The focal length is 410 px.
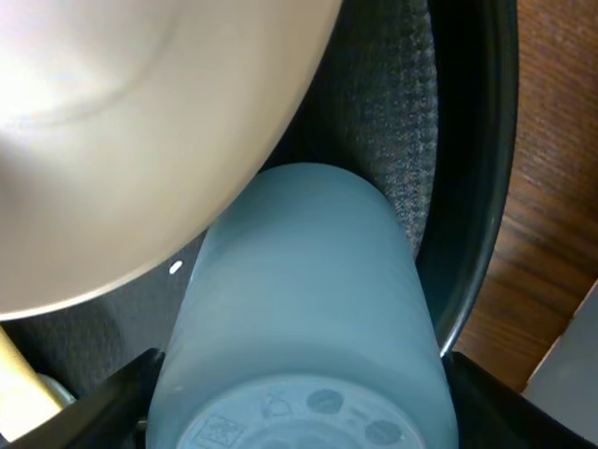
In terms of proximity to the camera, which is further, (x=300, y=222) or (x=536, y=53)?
(x=536, y=53)

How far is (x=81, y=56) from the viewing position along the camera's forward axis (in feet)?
0.411

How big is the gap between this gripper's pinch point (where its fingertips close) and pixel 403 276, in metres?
0.033

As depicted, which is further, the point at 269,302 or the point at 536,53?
the point at 536,53

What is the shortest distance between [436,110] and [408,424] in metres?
0.097

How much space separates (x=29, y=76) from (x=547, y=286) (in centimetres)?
19.5

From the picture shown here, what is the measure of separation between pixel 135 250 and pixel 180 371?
0.139 ft

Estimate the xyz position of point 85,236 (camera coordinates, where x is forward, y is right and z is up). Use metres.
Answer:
(0.114, -0.061, -0.003)

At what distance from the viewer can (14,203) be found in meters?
0.130

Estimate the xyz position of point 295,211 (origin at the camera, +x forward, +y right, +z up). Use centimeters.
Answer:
(10.4, -0.1, 0.3)

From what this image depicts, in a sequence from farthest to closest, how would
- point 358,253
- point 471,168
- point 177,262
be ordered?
1. point 177,262
2. point 471,168
3. point 358,253

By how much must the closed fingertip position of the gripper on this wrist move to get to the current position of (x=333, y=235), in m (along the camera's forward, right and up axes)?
(0.001, 0.008, 0.032)

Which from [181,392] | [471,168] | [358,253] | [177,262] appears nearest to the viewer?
[181,392]

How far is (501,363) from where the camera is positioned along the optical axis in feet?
0.537

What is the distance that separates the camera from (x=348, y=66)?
4.92 inches

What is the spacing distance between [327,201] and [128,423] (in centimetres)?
6.8

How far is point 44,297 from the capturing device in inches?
3.97

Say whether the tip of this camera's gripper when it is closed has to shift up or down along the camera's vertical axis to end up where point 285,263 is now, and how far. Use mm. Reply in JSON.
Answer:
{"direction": "up", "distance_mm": 26}

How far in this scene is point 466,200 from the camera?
128mm

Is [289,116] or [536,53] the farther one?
[536,53]

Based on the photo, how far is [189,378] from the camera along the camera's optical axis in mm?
68

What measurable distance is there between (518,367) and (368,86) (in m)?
0.128

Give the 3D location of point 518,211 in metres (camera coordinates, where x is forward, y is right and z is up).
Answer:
(0.143, 0.078, 0.005)

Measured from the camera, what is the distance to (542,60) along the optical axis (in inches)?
4.97

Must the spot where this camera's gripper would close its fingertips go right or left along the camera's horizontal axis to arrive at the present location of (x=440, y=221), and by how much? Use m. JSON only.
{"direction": "right", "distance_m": 0.048}

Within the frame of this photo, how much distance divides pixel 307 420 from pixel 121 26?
0.121 metres

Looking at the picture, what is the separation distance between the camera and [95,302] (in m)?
0.155
